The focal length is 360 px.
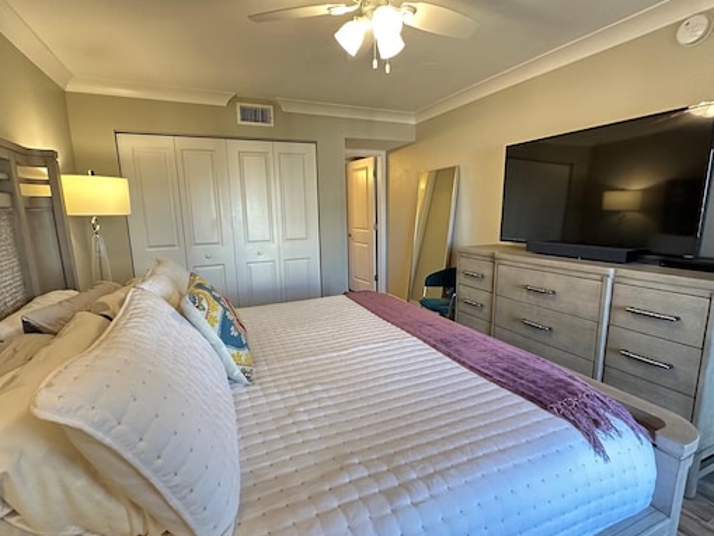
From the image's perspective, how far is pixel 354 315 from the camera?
2138mm

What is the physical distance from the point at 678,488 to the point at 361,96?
3.30m

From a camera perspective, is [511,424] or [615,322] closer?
[511,424]

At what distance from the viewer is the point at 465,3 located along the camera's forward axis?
1890 millimetres

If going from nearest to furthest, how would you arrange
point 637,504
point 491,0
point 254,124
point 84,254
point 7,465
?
point 7,465 → point 637,504 → point 491,0 → point 84,254 → point 254,124

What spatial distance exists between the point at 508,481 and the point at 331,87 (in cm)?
307

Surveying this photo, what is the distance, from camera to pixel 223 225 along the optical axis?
3.42 metres

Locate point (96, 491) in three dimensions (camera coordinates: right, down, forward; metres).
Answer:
(-0.48, 0.41, 0.65)

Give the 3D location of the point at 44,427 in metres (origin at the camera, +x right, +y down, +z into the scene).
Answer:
(-0.55, 0.28, 0.62)

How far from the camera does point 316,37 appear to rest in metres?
2.17

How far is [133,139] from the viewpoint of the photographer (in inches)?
121

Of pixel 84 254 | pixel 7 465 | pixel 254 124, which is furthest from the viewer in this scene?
pixel 254 124

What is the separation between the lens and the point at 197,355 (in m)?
1.06

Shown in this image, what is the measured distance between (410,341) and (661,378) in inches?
46.3

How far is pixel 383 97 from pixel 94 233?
8.97ft

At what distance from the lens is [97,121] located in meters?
2.91

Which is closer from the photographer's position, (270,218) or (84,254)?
(84,254)

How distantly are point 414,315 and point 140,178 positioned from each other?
105 inches

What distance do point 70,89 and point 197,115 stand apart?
92 cm

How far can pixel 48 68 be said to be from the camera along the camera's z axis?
2395mm

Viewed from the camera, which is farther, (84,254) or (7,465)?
(84,254)

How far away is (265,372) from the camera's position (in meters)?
1.42

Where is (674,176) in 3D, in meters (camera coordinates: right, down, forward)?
(1.56, -0.45, 1.84)
